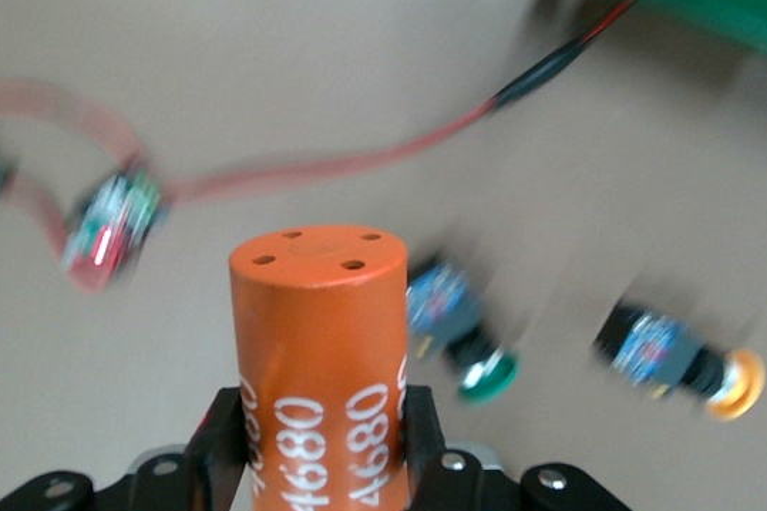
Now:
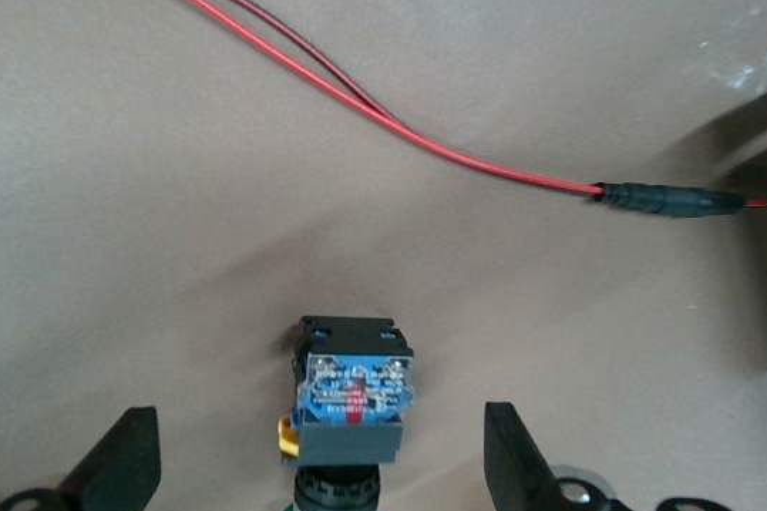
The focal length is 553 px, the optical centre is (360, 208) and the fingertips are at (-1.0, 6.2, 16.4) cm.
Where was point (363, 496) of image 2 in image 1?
[482, 343]
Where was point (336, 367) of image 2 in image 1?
[417, 291]
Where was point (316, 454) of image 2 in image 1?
[445, 339]
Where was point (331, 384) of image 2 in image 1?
[419, 300]
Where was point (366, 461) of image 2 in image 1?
[465, 327]
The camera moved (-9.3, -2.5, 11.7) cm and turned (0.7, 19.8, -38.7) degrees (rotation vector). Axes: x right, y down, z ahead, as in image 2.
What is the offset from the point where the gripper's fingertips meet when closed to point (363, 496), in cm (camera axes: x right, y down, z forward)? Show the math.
Same point in image 1: (482, 343)
Lens distortion: small
Without the rotation = (482, 343) rotated by (-0.7, -19.8, 38.7) degrees = (187, 336)
Shift in x = 187 - 363 = -176 px
Pixels from centre = 187 - 360 = -173 px
Depth = (focal length × move right - pixels from centre × move ahead) / shift = (553 × (-9.3) - (-173) × 11.7) / (-176) = (-5142.9 - (-2024.1)) / (-176) = -3118.8 / (-176) = 17.7 cm
Right of the camera = (x - centre x) × depth / focal length = (363 - 360) × 17.7 / 553 = 0.1 cm
Down from the camera = (y - centre y) × depth / focal length = (496 - 208) × 17.7 / 553 = 9.2 cm
Offset = (right, down, depth) - fingertips = (0.1, 9.2, 17.7) - (-1.0, 6.2, 16.4) = (1.1, 3.0, 1.3) cm
Would the fingertips close on that exact spot? no
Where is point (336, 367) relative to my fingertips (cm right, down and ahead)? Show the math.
Same point in image 1: (417, 291)
Lens distortion: small
Without the rotation = (417, 291) rotated by (-0.7, -19.8, 38.7) degrees = (167, 255)
Shift in x = 167 - 336 = -169 px
Pixels from centre = 167 - 360 = -193 px
Depth = (focal length × move right - pixels from centre × move ahead) / shift = (553 × (-9.3) - (-193) × 11.7) / (-169) = (-5142.9 - (-2258.1)) / (-169) = -2884.8 / (-169) = 17.1 cm
Right of the camera = (x - centre x) × depth / focal length = (336 - 360) × 17.1 / 553 = -0.7 cm
Down from the camera = (y - centre y) × depth / focal length = (367 - 208) × 17.1 / 553 = 4.9 cm
Offset = (right, down, depth) - fingertips = (-0.7, 4.9, 17.1) - (-1.0, 6.2, 16.4) = (0.3, -1.3, 0.7) cm
Would the fingertips close on that exact spot? maybe
